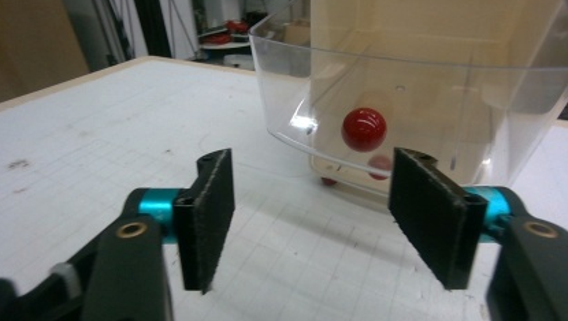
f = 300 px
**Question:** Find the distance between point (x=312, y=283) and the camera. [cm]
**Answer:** 19.2 cm

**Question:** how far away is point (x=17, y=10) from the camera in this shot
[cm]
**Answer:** 126.9 cm

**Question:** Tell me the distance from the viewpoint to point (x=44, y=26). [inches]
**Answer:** 53.7 in

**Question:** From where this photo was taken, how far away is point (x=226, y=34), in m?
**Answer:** 2.551 m

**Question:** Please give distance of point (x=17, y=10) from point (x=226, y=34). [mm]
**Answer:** 1504 mm

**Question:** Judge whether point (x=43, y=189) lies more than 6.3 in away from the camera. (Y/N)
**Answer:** Y

